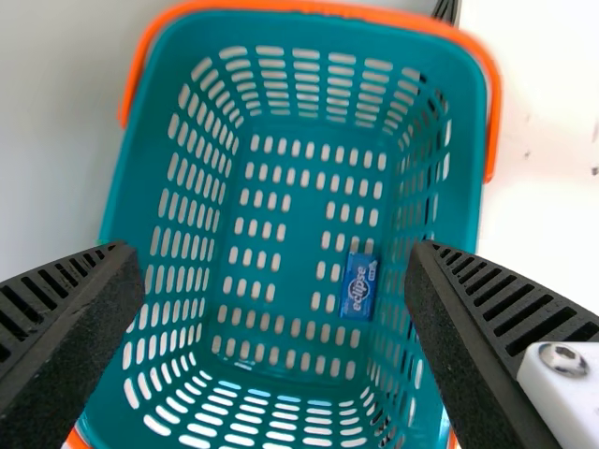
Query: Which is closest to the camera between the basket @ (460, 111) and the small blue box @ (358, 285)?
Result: basket
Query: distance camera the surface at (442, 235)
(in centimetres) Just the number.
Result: 28.1
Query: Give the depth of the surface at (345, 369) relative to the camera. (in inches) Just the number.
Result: 16.7
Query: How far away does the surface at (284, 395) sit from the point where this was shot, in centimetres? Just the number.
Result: 39.8
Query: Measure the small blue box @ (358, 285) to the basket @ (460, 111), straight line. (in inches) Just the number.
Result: 8.5
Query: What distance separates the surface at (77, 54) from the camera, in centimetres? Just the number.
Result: 43.7
